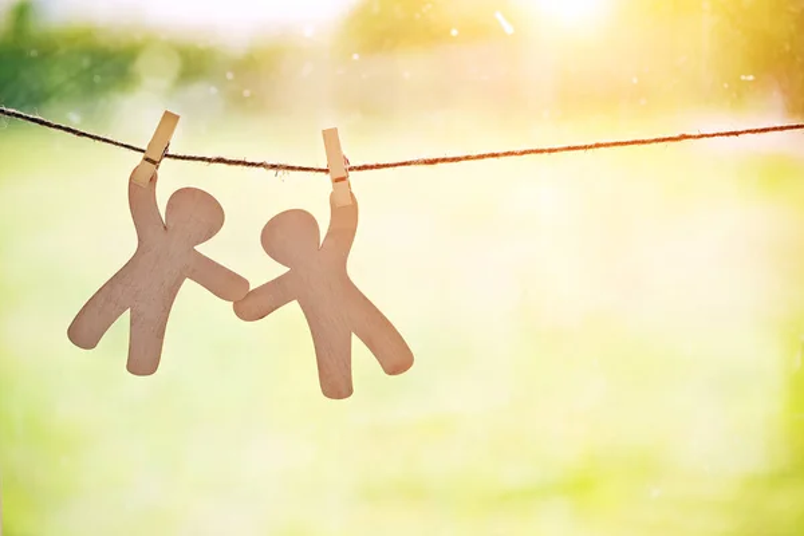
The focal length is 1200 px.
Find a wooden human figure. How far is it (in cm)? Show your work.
Pixel: (156, 270)
Opposite edges: (126, 366), (198, 192)
Size in the image = sqrt((198 - 126)**2 + (366 - 192)**2) = 188 px
True size ~ 8.5 cm
Depth = focal length * true size / size in the image = 1200 * 8.5 / 188 = 54.3 cm
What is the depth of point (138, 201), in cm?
54.0
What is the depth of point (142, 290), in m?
0.542
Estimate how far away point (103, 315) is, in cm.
54.7
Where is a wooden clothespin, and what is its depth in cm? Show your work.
Pixel: (337, 168)
Opposite edges: (330, 129), (345, 205)
Size in the image = sqrt((345 - 330)**2 + (205 - 129)**2) = 77 px
True size ~ 3.5 cm
Depth = focal length * true size / size in the image = 1200 * 3.5 / 77 = 54.5 cm
